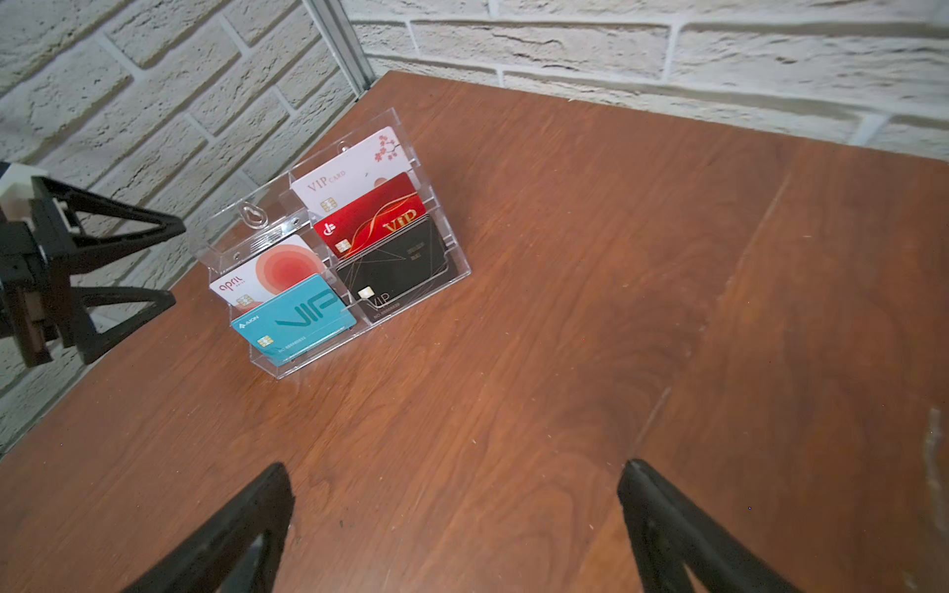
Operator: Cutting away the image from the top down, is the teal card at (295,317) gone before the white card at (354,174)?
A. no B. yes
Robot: A.
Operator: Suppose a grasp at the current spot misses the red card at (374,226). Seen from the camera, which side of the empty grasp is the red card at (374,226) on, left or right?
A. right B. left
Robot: B.
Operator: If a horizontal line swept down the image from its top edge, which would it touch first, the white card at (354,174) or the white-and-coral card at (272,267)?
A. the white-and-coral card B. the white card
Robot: B.
